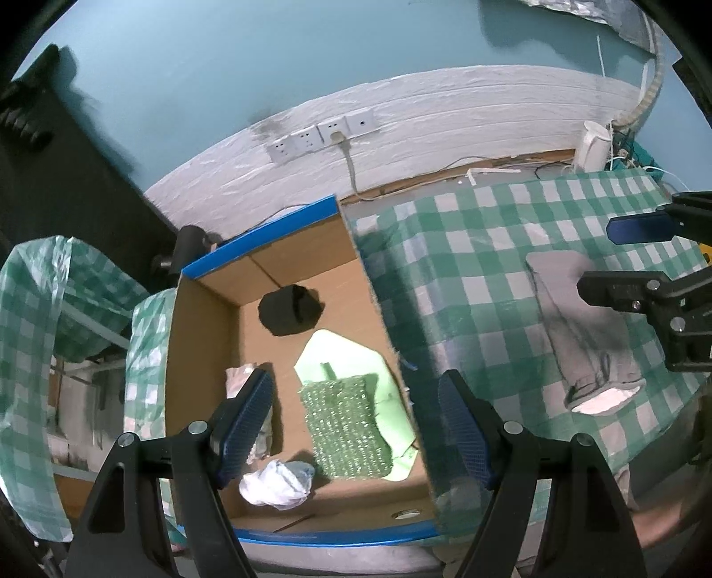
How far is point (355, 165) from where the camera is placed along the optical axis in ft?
2.661

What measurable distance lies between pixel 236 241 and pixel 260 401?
238 millimetres

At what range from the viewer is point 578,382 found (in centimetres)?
18.7

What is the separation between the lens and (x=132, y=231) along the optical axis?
65.8 cm

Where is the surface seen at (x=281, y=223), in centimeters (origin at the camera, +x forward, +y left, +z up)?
(27.7, 7.7, 8.2)

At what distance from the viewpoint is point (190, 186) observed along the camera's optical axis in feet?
2.468

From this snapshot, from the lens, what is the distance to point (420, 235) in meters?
0.320

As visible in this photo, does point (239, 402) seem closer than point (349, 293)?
Yes

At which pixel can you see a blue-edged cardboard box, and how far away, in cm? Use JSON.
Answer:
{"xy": [200, 338], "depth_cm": 29.8}

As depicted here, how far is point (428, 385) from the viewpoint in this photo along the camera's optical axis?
0.828 feet

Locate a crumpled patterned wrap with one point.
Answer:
[238, 378]

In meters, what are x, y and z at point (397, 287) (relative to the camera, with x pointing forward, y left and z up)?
(0.315, -0.050, 0.014)

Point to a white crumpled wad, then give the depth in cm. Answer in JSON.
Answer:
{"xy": [276, 483], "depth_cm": 20.1}

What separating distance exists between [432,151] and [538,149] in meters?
0.460

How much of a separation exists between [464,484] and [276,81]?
2.867 ft

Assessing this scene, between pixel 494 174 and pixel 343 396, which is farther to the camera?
pixel 494 174

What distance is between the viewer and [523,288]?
272mm

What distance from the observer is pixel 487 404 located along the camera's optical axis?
0.081 metres

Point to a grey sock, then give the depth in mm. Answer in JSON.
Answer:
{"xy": [579, 334], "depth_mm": 200}

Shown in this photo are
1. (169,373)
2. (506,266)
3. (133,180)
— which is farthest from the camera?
(133,180)

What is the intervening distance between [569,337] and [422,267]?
183mm
